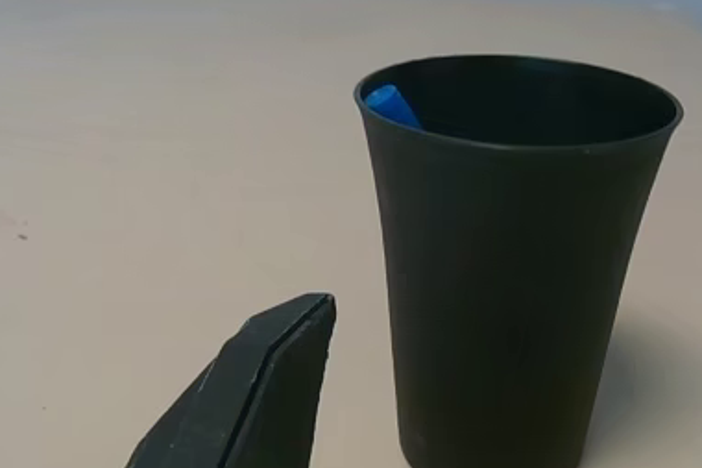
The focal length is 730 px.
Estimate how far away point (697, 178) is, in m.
0.439
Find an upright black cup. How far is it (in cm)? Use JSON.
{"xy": [501, 296], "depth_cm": 17.2}
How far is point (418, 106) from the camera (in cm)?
21.1
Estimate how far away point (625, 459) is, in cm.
22.5
